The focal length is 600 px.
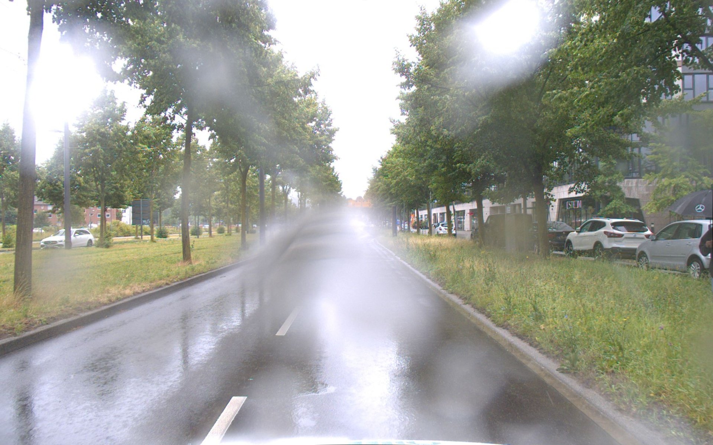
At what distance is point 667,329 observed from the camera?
664 cm

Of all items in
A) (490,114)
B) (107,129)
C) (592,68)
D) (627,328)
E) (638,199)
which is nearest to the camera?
(627,328)

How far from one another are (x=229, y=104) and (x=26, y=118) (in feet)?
36.2

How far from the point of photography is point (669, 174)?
128 feet

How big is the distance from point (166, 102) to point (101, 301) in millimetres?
9339

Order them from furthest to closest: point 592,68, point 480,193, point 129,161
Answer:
point 129,161, point 480,193, point 592,68

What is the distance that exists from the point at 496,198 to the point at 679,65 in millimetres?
12722

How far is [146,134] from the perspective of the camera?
40.4 meters

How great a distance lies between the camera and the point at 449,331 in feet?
28.1

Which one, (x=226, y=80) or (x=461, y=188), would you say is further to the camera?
(x=461, y=188)

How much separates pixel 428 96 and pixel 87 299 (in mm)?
12753

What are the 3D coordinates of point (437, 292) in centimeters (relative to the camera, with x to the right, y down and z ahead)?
(201, 189, 1606)

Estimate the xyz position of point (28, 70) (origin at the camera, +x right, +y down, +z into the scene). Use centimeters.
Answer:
(-534, -227, 958)

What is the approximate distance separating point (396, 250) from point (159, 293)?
19.3 meters

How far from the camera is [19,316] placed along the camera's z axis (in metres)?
8.56

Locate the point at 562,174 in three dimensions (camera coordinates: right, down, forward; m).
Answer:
(5.95, -1.25, 17.81)

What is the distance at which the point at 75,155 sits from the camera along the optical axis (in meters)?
38.7

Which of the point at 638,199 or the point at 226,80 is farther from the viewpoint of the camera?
the point at 638,199

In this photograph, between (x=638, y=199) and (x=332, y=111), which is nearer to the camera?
(x=332, y=111)

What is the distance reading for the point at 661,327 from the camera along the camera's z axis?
702cm

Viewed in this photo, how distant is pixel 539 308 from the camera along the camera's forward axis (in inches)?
304

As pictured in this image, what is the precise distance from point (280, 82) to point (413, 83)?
441 cm

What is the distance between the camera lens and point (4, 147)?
49281 millimetres
